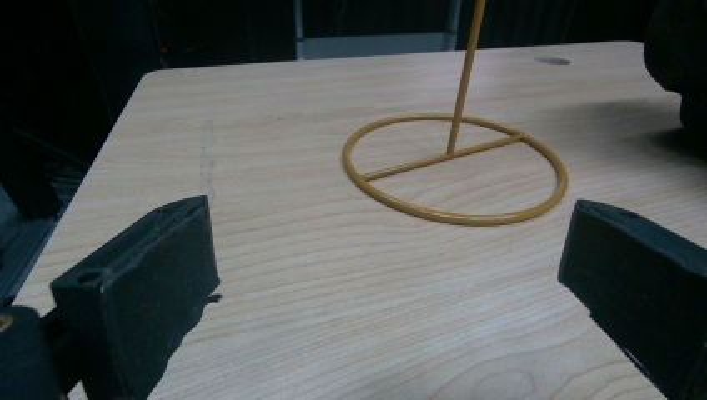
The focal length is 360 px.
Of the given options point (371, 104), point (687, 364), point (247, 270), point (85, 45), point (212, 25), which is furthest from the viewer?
point (212, 25)

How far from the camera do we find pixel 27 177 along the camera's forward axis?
1.08 m

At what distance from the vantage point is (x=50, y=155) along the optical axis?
3.668 ft

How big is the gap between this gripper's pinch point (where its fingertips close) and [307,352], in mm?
66

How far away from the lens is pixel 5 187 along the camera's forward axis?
108.0 centimetres

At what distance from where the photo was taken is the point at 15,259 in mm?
997

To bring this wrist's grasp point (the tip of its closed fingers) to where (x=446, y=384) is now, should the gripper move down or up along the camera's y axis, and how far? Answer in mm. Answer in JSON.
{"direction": "down", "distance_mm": 60}

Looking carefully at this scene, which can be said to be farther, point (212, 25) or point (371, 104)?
point (212, 25)

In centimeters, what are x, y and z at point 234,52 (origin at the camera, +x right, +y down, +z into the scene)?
(-53.8, -66.7, 162.2)

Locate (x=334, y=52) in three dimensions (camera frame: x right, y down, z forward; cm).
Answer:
(-9.2, -70.1, 171.0)

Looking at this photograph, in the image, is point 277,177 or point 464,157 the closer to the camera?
point 277,177

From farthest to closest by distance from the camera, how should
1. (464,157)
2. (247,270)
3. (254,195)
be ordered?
(464,157), (254,195), (247,270)

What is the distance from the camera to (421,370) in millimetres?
136

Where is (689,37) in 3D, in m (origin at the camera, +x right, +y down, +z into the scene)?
(0.240, -0.117, 0.258)

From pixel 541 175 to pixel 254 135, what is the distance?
22.7 centimetres

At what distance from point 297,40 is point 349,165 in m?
1.55

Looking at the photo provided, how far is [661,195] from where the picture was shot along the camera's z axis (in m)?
0.24

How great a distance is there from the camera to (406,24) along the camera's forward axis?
197.3 cm

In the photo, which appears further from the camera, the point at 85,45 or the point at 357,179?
the point at 85,45

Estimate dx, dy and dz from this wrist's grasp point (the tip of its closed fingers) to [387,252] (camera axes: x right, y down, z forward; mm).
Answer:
(8, 20, 77)

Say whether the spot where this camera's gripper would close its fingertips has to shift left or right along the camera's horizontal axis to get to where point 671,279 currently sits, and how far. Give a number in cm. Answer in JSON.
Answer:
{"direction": "right", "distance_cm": 4.7}

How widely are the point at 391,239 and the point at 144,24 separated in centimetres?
132.7

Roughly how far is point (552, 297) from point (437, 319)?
0.06 metres

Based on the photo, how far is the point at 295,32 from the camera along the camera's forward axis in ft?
5.27

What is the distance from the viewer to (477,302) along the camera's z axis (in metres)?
0.16

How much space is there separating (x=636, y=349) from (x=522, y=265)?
114 millimetres

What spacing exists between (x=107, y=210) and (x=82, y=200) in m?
0.02
